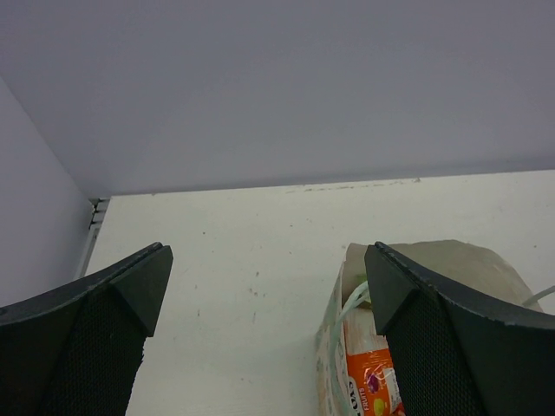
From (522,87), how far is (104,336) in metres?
0.715

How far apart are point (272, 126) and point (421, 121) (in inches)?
10.77

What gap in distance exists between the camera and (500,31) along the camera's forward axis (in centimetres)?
50.1

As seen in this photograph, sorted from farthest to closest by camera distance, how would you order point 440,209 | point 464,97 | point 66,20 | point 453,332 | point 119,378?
1. point 440,209
2. point 464,97
3. point 66,20
4. point 119,378
5. point 453,332

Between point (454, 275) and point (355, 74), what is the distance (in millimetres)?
351

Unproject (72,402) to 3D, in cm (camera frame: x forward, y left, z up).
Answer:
(8.2, 5.2, -4.7)

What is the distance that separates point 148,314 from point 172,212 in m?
0.588

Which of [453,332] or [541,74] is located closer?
[453,332]

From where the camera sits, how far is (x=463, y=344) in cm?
7.2

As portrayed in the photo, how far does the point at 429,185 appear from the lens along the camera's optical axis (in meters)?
0.704

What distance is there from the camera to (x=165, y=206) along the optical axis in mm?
691

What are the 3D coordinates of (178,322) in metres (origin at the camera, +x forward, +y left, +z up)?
(0.536, 0.167, -0.179)

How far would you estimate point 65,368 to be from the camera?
3.14 inches

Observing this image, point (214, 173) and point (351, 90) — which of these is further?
point (214, 173)

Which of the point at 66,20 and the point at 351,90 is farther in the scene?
the point at 351,90

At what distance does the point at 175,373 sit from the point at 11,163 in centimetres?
40.8

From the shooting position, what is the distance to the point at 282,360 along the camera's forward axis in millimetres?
496

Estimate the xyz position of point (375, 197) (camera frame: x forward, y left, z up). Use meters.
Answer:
(0.689, -0.189, 0.028)

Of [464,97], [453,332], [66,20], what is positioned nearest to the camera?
[453,332]

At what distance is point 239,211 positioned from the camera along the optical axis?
675 mm

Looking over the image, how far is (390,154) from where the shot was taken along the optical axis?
0.677m

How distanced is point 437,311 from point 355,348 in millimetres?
295

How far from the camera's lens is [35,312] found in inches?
2.89
